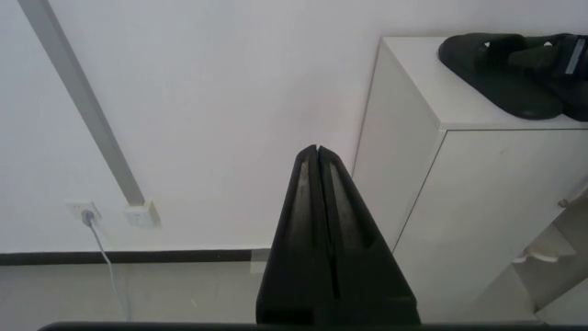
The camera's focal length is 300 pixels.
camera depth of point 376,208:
57.3 centimeters
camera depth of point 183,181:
73.6 centimeters
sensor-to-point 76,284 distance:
91.2 centimeters
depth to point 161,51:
52.4 centimeters
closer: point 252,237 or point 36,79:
Point 36,79
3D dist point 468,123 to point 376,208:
28.2 centimeters
